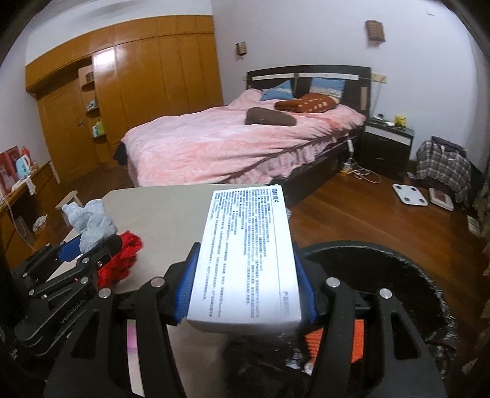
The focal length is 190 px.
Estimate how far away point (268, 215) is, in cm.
11.9
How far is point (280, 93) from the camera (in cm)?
198.2
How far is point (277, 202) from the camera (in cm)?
12.7
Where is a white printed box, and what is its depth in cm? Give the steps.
Location: (245, 254)
Endpoints: (196, 266), (294, 256)
Apparent size = sqrt((294 - 196)^2 + (266 - 256)^2) = 99 px
Real size ≈ 5.1 cm
Distance from the camera = focal length * real size / apparent size = 190 * 5.1 / 99 = 9.8 cm
